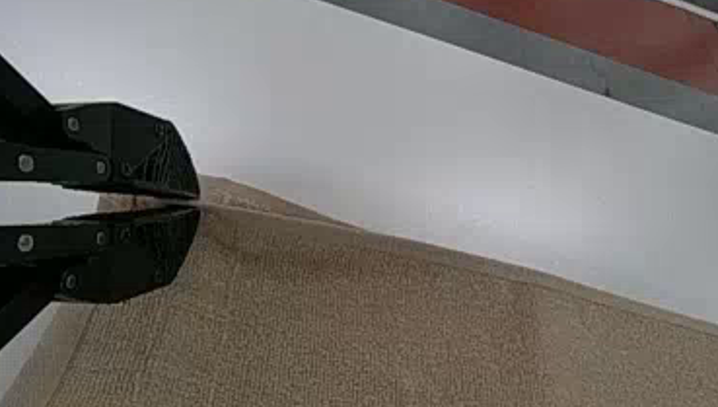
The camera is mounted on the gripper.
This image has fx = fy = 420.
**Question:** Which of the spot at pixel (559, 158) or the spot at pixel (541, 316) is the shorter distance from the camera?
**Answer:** The spot at pixel (541, 316).

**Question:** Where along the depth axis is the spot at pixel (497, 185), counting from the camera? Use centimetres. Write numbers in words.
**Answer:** Thirty centimetres.

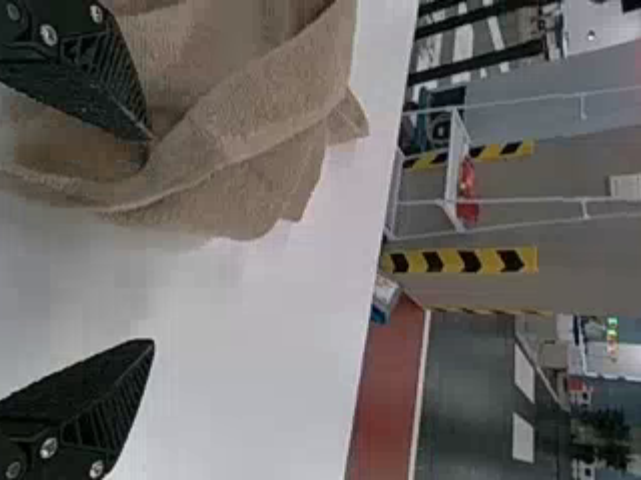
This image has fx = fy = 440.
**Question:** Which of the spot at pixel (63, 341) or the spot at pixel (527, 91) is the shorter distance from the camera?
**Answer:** The spot at pixel (63, 341).

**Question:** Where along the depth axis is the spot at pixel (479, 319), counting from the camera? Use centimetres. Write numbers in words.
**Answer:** Four hundred thirty-five centimetres.

